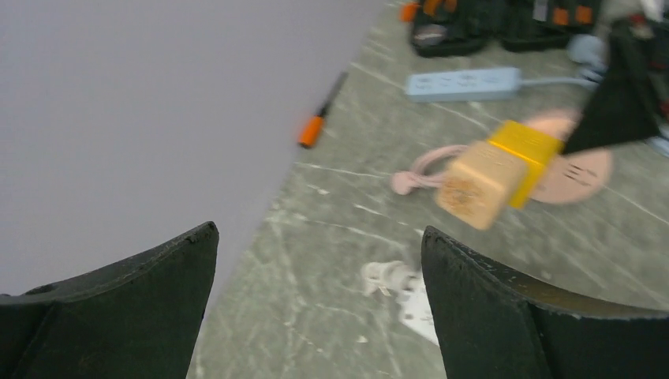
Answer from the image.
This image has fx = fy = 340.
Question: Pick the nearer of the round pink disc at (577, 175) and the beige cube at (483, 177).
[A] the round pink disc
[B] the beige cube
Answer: B

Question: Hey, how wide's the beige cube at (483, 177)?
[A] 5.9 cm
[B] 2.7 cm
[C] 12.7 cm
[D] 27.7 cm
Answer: A

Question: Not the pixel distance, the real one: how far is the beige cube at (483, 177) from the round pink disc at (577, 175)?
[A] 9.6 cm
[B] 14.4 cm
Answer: B

